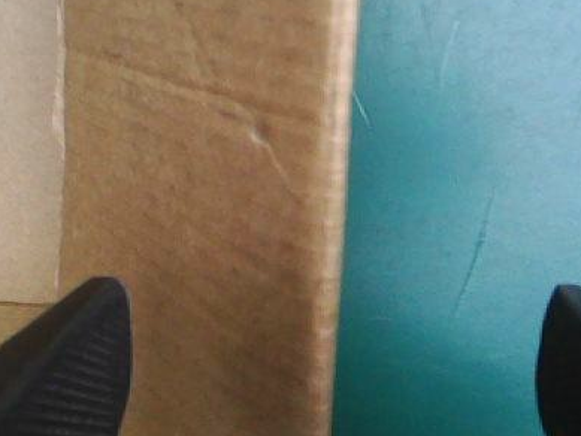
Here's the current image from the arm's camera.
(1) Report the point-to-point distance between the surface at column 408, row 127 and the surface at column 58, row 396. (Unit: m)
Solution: ~0.138 metres
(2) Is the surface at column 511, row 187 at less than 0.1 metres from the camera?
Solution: nope
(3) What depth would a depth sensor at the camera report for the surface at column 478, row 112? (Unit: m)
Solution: ~0.208 metres
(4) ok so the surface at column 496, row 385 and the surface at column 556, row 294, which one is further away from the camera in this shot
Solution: the surface at column 496, row 385
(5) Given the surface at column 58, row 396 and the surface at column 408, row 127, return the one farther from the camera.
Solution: the surface at column 408, row 127
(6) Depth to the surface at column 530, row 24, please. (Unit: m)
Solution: ~0.200 metres
